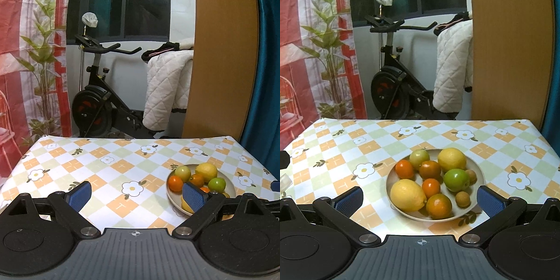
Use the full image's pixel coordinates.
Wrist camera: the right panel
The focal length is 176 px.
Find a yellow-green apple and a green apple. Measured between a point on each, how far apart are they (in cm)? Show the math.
Yellow-green apple: at (419, 157), depth ≈ 37.2 cm
Green apple: at (456, 179), depth ≈ 31.2 cm
Gap across the image ≈ 7.7 cm
Depth gap = 37.2 - 31.2 = 6.0 cm
Straight-line distance = sqrt(gap across the image^2 + depth gap^2) = sqrt(7.7^2 + 6.0^2) = 9.8 cm
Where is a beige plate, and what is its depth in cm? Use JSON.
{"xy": [479, 172], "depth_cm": 34.4}
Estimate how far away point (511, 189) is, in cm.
32.6
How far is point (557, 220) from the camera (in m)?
0.06
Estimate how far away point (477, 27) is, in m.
0.52
